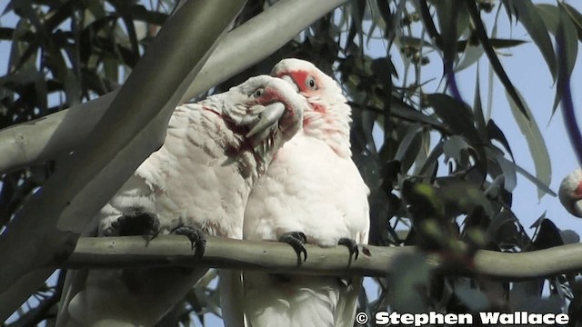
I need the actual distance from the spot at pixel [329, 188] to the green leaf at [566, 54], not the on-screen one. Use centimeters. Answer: 33.1 cm
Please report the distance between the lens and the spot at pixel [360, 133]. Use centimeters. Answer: 208.7 cm
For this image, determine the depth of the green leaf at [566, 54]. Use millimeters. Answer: 1730 mm
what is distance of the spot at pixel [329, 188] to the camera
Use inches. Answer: 73.2 in
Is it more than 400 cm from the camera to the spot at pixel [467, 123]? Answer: nope
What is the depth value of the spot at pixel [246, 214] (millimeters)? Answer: 1856 mm
